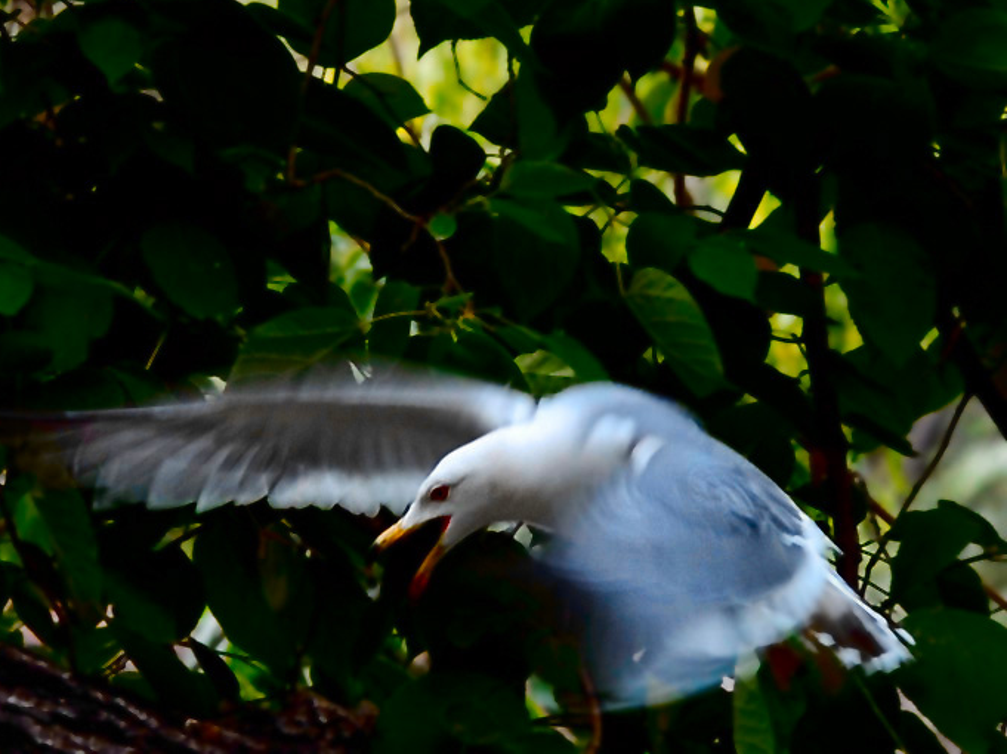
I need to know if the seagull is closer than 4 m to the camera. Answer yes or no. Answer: yes
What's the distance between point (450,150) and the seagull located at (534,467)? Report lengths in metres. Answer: 0.26 m
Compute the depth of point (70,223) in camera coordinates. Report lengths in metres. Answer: 1.70 m
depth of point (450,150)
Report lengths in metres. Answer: 1.75 m
